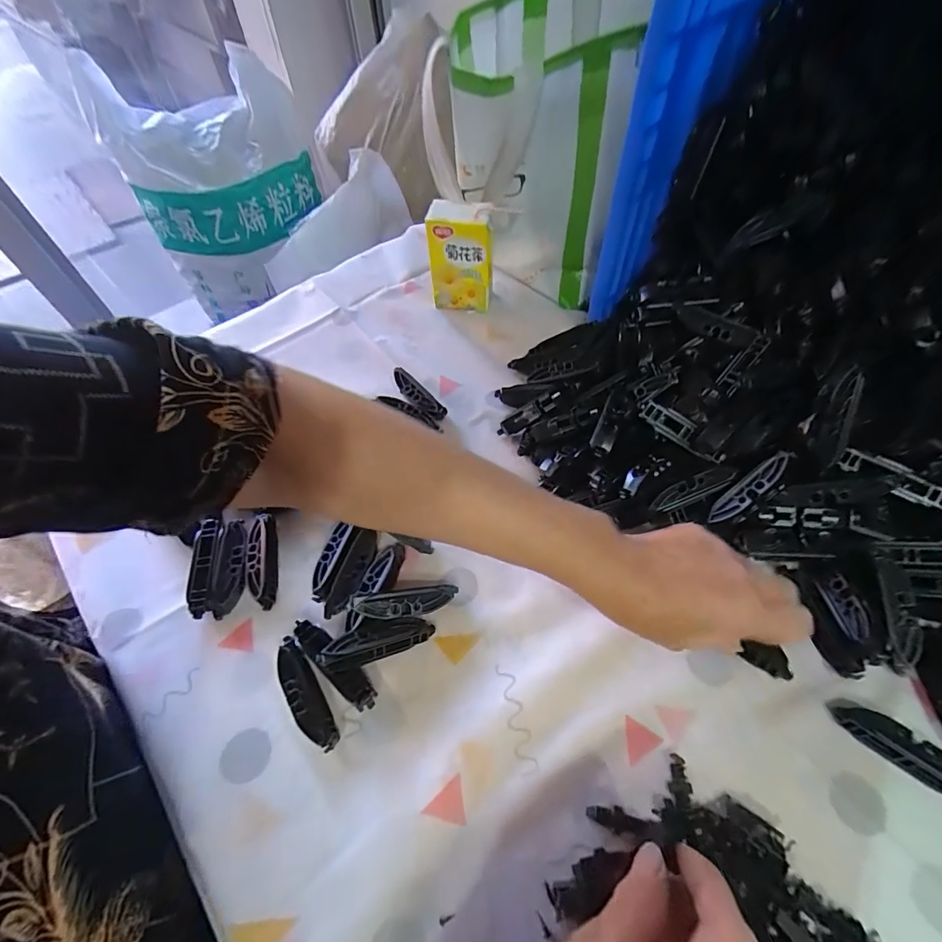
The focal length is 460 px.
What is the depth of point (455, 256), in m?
0.50
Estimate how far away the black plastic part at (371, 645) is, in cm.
33.1
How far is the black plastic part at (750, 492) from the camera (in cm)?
35.3
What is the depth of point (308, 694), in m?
0.31
